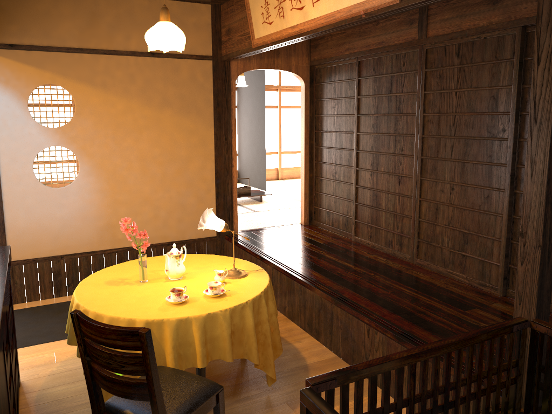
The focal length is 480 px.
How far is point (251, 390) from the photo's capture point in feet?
10.5

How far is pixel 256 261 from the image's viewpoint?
4.90 metres

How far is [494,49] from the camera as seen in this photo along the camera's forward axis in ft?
11.8

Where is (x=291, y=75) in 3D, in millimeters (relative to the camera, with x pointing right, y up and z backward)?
(509, 3757, -15287)

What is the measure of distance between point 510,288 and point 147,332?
2.91m

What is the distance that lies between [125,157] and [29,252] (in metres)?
1.32

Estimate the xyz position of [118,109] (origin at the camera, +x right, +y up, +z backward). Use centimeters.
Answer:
(-162, 86, -492)

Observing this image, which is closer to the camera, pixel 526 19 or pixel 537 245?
pixel 537 245

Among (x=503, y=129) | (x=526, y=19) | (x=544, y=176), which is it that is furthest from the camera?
(x=503, y=129)

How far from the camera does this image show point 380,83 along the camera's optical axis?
478cm

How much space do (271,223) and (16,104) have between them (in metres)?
3.20

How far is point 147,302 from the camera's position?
2.93 meters

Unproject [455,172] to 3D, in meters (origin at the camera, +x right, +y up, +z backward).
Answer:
(1.51, 0.18, -4.02)

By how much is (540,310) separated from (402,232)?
8.12 feet

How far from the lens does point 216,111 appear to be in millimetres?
5400

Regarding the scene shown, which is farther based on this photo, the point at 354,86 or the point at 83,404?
the point at 354,86

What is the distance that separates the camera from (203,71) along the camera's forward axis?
208 inches

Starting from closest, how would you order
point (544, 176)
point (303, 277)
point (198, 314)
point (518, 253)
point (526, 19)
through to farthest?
point (544, 176) < point (518, 253) < point (198, 314) < point (526, 19) < point (303, 277)

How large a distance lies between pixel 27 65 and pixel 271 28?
2335 mm

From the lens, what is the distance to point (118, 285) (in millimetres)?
3228

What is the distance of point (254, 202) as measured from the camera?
7.80 meters

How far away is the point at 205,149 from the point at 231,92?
720 mm

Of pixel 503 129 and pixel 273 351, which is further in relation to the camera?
pixel 503 129
